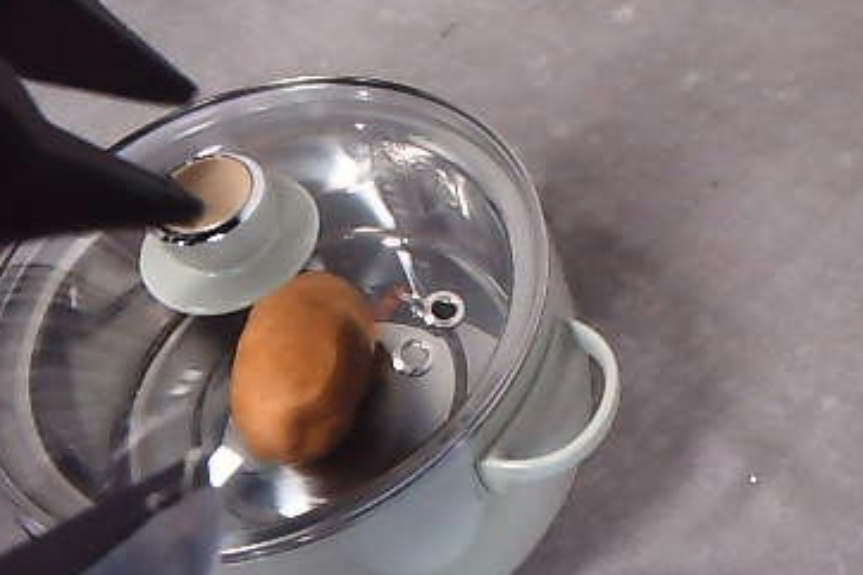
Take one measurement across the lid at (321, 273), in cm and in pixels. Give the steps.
Physical span ≈ 23.7 cm
Edge pixels: (7, 483), (507, 150)
Span in pixels = √((507 - 7)² + (483 - 150)²) = 601 px
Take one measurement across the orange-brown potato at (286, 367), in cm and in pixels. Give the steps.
Physical span ≈ 5.9 cm
Edge pixels: (234, 367), (373, 367)
Span in pixels = 373 - 234 = 139 px
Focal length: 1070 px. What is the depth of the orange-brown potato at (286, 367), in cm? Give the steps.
Distance = focal length × physical span / span in pixels = 1070 × 5.9 / 139 = 45.4 cm
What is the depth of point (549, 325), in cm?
42.5
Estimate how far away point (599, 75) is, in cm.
68.8
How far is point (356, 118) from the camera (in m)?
0.50
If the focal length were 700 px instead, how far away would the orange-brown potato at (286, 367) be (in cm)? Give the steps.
Distance = focal length × physical span / span in pixels = 700 × 5.9 / 139 = 29.7 cm
